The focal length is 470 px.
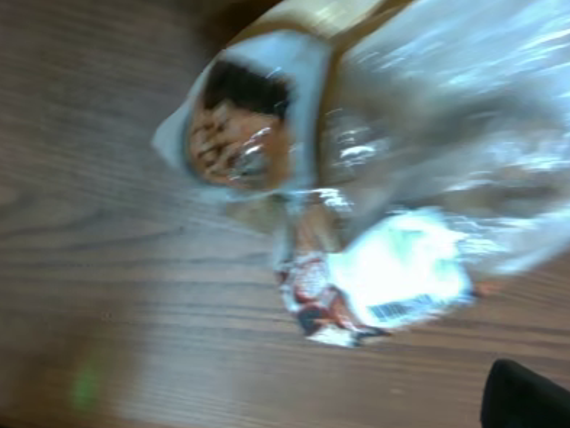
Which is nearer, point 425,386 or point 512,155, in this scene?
point 512,155

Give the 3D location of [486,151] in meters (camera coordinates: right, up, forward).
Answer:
(0.055, 0.017, 0.138)

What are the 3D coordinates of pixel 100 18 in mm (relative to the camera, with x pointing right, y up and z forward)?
(-55, 59, 135)

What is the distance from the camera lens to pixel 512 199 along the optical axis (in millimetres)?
147

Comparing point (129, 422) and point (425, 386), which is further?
point (129, 422)

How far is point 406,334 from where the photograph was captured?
0.23 meters

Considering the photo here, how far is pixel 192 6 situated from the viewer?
5.33 inches

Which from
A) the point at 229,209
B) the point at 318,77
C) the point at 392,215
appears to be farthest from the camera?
the point at 229,209

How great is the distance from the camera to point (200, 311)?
0.717ft

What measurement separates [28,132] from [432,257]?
0.14 meters

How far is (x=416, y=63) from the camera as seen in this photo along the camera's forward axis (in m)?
0.13

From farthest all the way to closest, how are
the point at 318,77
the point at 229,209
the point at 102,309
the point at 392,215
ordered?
the point at 102,309 → the point at 229,209 → the point at 392,215 → the point at 318,77

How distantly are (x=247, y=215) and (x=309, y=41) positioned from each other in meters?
0.08

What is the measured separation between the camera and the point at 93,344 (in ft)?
0.77

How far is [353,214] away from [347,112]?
1.26 inches

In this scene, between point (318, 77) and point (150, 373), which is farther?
point (150, 373)

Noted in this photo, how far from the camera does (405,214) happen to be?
148mm

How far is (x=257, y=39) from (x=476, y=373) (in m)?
0.21

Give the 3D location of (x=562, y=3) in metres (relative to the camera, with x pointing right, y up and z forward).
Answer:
(0.065, 0.050, 0.120)

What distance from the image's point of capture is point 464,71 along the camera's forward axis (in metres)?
0.13

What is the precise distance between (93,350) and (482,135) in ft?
0.68

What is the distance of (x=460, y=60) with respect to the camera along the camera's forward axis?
12.7cm

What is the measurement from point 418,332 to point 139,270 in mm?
134
